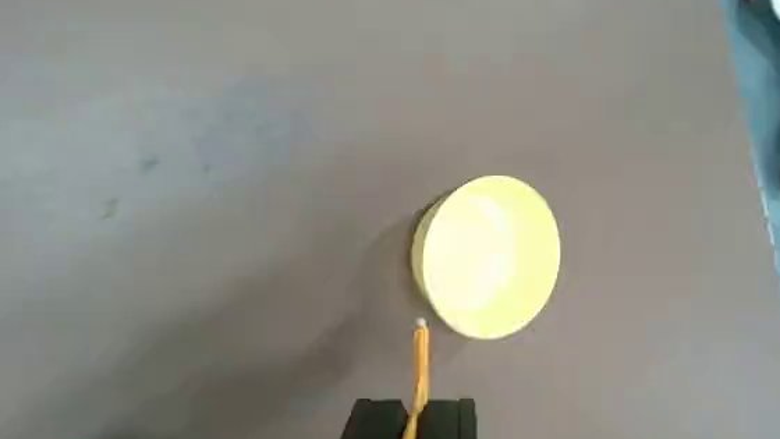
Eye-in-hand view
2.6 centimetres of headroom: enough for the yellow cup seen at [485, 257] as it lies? no
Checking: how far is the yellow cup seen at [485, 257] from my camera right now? 44 centimetres
